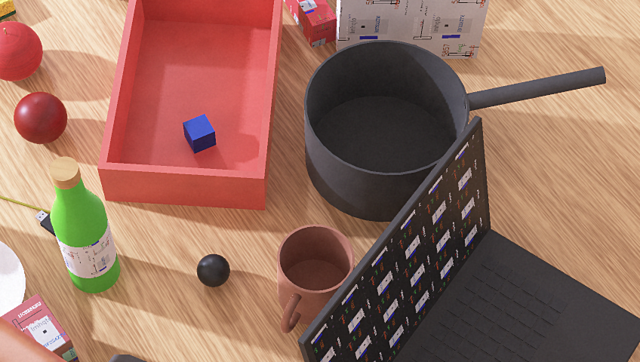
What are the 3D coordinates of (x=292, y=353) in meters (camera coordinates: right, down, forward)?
(-0.032, 0.200, 1.340)

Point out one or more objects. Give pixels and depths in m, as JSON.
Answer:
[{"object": "ball", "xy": [213, 270], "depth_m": 1.352}]

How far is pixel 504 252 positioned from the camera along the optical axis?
1.404m

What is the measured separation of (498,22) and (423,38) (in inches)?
5.46

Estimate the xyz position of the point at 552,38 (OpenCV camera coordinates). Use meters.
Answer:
(0.321, -0.198, 1.597)

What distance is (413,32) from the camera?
1.522 m

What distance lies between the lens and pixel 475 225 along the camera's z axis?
137.5 centimetres

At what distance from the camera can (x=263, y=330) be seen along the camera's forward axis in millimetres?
1354

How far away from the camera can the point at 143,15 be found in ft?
5.172

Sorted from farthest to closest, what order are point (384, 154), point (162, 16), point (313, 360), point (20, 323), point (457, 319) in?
1. point (162, 16)
2. point (384, 154)
3. point (457, 319)
4. point (20, 323)
5. point (313, 360)

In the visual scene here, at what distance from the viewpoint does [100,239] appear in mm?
1284

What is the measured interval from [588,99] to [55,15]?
737 millimetres

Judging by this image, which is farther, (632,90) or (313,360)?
(632,90)

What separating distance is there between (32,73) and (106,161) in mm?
213

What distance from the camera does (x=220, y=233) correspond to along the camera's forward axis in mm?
1422

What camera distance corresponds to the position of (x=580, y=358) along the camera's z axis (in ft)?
4.372

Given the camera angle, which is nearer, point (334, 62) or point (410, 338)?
point (410, 338)

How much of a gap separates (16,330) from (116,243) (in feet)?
2.359
